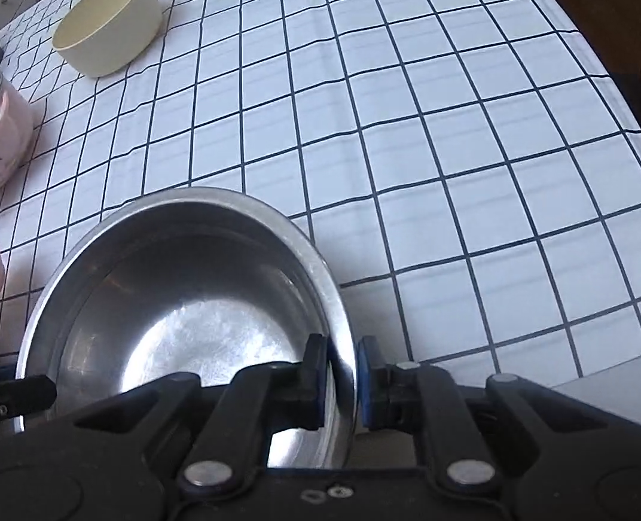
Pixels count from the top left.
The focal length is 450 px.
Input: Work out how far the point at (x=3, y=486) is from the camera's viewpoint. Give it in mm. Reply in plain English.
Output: The depth is 46 mm.
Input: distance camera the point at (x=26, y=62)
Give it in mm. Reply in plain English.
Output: Around 459 mm.
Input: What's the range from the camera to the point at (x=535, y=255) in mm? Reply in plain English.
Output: It's 202 mm away.
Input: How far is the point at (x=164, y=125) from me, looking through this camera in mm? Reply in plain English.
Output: Roughly 311 mm.
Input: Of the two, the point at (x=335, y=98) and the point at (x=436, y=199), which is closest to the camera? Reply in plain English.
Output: The point at (x=436, y=199) is closer.
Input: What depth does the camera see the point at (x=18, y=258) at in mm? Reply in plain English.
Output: I'd say 309 mm.
